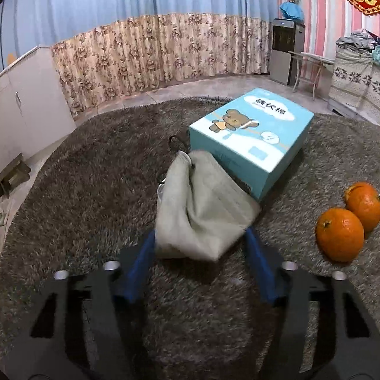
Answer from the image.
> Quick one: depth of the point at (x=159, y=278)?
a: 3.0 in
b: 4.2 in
b
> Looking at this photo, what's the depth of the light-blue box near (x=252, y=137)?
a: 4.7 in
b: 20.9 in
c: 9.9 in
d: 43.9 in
a
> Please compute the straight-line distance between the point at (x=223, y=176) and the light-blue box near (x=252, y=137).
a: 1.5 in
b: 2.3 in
a
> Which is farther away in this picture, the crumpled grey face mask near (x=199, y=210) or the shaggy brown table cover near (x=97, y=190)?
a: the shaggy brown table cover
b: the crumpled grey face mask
a
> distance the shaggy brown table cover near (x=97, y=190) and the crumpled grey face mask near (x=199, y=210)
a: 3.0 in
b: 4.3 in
b
